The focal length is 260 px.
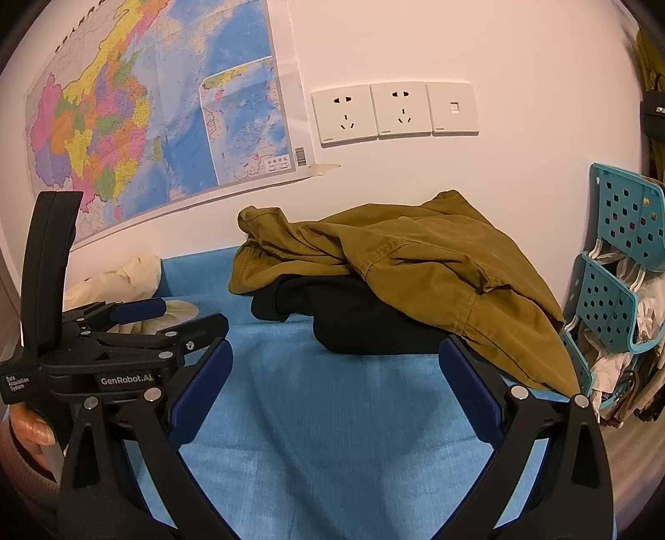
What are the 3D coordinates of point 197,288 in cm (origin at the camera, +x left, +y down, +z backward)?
(26.2, 3.6, -45.1)

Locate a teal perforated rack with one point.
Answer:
(617, 270)

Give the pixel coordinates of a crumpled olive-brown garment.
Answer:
(417, 266)

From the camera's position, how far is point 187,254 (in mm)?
454

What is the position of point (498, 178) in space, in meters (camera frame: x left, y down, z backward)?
(-0.280, -0.155, -0.351)

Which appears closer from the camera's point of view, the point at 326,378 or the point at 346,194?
the point at 326,378

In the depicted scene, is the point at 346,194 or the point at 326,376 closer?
the point at 326,376

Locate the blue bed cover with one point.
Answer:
(333, 437)

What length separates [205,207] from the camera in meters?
0.40

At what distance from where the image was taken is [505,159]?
32.9 centimetres

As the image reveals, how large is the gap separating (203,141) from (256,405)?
379 mm

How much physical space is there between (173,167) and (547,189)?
683 mm

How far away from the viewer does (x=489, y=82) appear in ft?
0.85

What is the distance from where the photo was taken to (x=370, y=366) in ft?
0.79

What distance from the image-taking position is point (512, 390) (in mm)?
67

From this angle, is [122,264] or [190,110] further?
[122,264]

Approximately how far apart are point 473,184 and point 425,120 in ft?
0.44

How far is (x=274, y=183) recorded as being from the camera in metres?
0.38

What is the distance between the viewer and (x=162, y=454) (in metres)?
0.04

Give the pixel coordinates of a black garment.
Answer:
[358, 320]

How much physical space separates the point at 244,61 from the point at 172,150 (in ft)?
0.62
